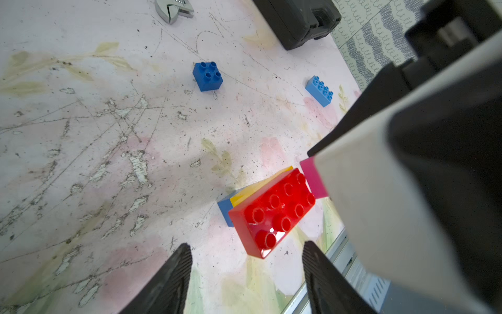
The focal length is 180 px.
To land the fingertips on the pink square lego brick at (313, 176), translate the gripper 5.3 cm right, 0.8 cm up and 5.6 cm forward.
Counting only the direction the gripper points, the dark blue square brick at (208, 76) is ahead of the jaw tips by 20.7 cm.
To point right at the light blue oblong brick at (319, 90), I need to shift 16.2 cm right and 2.6 cm up.
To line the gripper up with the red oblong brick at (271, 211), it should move 1.6 cm right and 0.1 cm up.
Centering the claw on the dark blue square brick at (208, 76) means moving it 5.6 cm left and 6.6 cm up.
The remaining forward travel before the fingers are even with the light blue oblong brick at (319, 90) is 34.7 cm.
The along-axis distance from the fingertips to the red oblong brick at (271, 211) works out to 2.8 cm.
